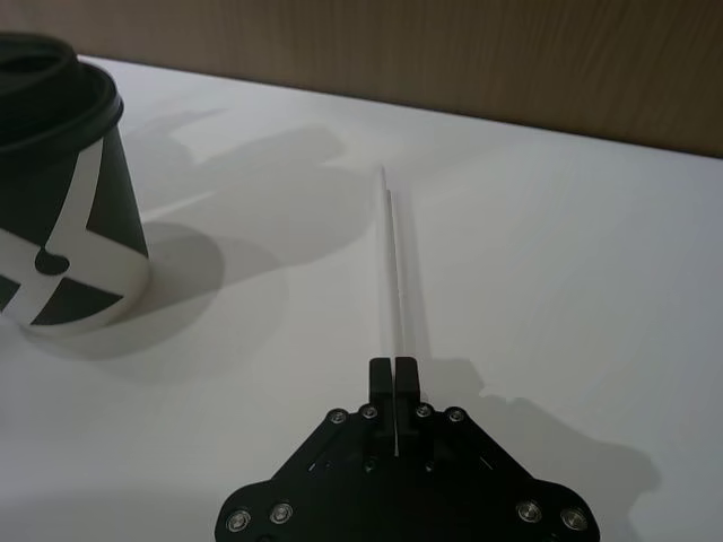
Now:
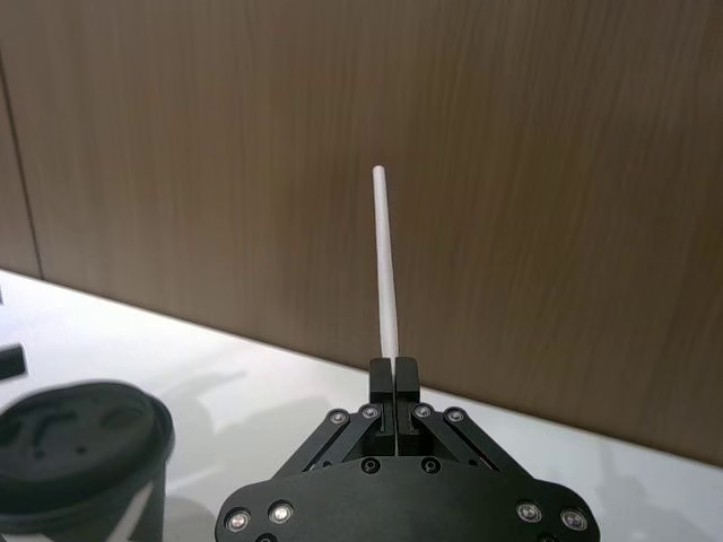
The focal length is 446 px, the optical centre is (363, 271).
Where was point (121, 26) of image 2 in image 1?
out of view
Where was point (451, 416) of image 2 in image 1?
on the gripper
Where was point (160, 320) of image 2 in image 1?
[113, 65]
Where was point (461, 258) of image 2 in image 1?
out of view
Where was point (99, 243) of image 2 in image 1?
out of view
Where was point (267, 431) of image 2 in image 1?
[259, 160]
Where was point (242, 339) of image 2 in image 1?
[217, 78]
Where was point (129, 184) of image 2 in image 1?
out of view
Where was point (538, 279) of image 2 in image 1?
out of view
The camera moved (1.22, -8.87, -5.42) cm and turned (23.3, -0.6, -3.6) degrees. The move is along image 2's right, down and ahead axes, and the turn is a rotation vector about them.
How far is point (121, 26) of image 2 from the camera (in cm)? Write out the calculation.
Same point in image 1: out of view, so can't triangulate
Estimated depth ≈ 43.4 cm
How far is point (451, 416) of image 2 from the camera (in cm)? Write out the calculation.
Same point in image 1: it moves with the camera, so can't triangulate
Estimated depth ≈ 14.6 cm
